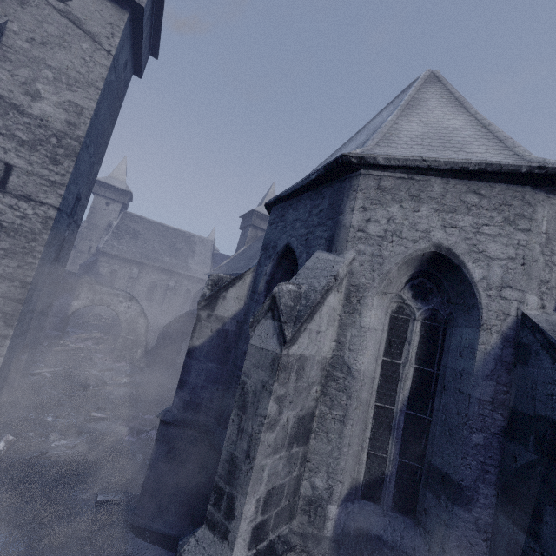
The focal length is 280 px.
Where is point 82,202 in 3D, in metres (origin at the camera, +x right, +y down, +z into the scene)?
(-7.65, -2.95, 10.90)

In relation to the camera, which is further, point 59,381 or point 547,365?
point 59,381

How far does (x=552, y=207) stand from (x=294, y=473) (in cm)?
493

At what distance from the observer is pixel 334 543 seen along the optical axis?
138 inches

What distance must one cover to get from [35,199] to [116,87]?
5517mm

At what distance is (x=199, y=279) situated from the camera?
36938 mm

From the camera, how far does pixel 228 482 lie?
3096 millimetres

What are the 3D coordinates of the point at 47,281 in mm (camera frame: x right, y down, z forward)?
(-8012, 136, 9656)

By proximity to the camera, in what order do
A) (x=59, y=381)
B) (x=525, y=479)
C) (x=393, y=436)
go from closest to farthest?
1. (x=525, y=479)
2. (x=393, y=436)
3. (x=59, y=381)

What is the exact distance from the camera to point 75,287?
15.9m

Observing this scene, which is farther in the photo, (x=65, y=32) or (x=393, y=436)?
(x=65, y=32)

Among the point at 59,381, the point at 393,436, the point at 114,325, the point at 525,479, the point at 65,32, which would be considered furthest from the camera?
the point at 114,325

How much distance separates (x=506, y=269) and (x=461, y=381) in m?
1.56

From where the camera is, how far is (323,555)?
344cm

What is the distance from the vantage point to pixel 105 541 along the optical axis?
211 inches

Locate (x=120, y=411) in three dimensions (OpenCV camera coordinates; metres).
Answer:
(-5.69, 4.81, 10.02)

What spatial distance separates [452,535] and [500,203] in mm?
4153

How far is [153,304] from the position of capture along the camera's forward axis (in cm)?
3444

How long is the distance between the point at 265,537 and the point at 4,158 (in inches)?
437

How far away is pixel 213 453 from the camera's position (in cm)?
538

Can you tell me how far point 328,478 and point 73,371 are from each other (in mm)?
13817

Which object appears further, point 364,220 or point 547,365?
point 364,220

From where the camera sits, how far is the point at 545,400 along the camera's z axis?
298 centimetres
